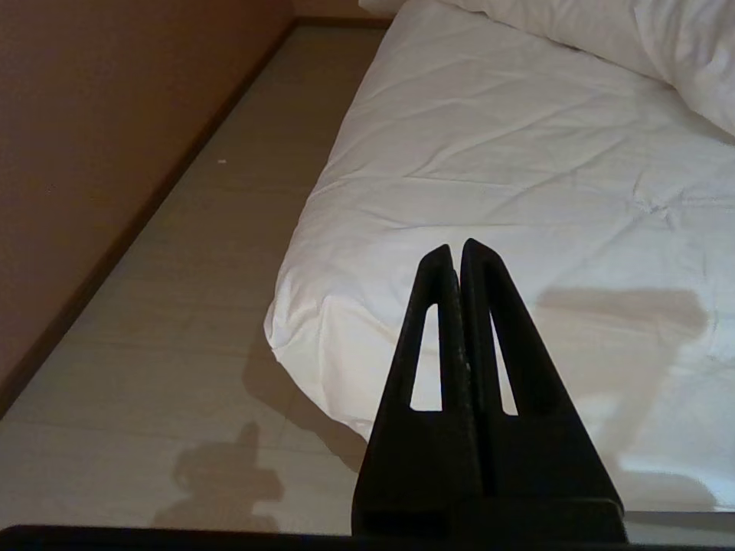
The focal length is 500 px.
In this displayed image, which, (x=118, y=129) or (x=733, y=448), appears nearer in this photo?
(x=733, y=448)

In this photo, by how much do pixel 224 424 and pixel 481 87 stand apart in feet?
2.43

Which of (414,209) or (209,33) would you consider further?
(209,33)

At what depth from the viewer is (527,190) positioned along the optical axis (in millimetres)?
502

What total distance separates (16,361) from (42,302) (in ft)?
0.42

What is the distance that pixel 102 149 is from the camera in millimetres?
1226

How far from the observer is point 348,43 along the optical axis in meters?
1.95

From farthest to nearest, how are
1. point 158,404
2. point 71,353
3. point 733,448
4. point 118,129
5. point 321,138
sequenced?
point 321,138
point 118,129
point 71,353
point 158,404
point 733,448

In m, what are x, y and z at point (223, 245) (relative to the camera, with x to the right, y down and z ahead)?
(-0.352, -0.076, 1.271)

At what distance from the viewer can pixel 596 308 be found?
16.38 inches

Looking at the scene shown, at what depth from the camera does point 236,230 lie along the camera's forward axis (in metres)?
1.30

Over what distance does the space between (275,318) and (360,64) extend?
1.58 meters

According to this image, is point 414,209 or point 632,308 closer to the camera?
point 632,308

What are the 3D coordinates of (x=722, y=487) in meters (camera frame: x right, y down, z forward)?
(0.295, 0.177, 0.380)

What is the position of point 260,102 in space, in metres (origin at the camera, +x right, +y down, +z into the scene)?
(-0.351, -0.579, 1.706)

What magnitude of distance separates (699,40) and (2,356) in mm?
1279

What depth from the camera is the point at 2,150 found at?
99.2cm

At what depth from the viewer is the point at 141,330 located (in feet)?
3.69

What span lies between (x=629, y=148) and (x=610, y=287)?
219mm

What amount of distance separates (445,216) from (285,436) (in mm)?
610

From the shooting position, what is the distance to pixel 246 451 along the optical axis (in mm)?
916

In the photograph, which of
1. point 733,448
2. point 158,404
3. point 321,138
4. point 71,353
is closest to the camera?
point 733,448

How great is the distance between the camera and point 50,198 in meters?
1.10
